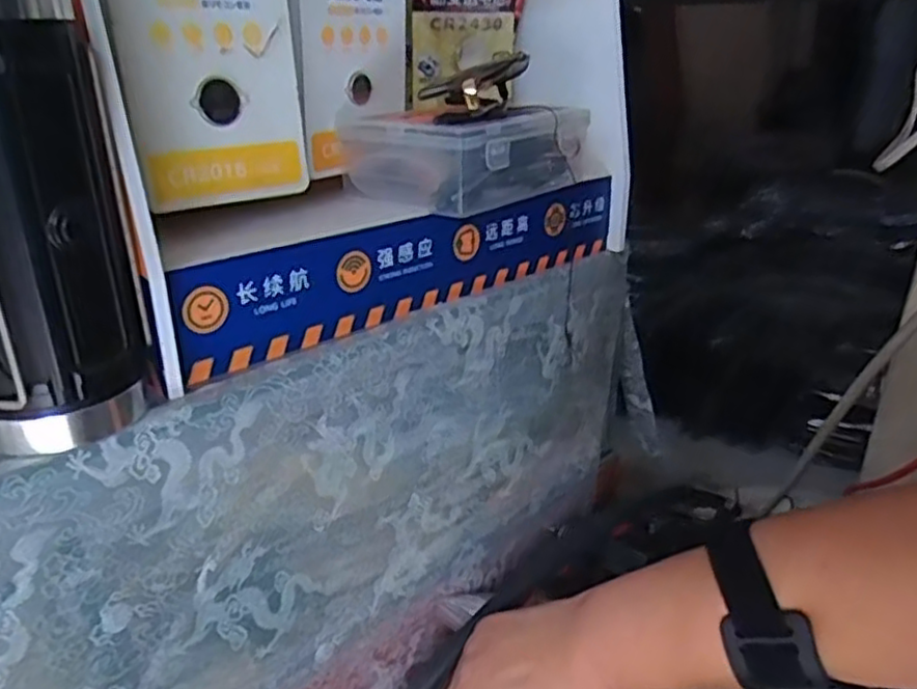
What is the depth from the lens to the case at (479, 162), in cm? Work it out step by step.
Opposite edges: (345, 172), (578, 156)
Real size across the view ≈ 13.4 cm
Size in pixels = √((578 - 345)² + (172 - 156)²) = 234 px
Focal length ≈ 730 px
Depth = focal length · real size / size in pixels = 730 · 13.4 / 234 = 41.8 cm
